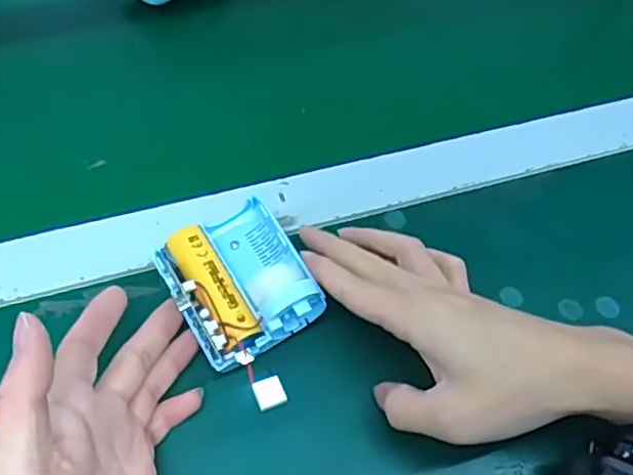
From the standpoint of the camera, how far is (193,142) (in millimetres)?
1441

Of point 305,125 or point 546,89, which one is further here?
point 305,125

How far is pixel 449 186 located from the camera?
40.5 centimetres

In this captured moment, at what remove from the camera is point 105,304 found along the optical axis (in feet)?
0.978

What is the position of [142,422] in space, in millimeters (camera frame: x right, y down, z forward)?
(-83, 88, 290)

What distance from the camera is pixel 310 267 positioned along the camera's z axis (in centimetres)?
32.9

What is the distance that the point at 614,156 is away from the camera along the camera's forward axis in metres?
0.427

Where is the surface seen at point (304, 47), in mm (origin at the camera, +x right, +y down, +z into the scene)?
(-28, -424, 1365)

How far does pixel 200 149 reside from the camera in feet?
4.761

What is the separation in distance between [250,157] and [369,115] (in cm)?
30.3

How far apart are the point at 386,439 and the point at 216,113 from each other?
1.221 m

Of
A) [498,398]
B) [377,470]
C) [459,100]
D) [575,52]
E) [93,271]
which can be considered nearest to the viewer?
[498,398]

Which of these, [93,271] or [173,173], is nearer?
[93,271]

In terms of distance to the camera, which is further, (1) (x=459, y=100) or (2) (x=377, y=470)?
(1) (x=459, y=100)

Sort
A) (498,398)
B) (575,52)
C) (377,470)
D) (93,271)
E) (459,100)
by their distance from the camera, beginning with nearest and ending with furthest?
(498,398), (377,470), (93,271), (575,52), (459,100)

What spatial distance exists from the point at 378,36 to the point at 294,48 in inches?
7.48

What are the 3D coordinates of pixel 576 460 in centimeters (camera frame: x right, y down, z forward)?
(12.1, 10.4, 28.9)

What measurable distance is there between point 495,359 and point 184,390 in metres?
0.156

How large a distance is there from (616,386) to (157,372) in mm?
212

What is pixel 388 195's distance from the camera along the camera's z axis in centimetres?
39.8

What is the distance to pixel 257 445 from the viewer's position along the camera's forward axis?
310mm

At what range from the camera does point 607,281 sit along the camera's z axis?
374 mm

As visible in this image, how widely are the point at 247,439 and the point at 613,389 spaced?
172mm
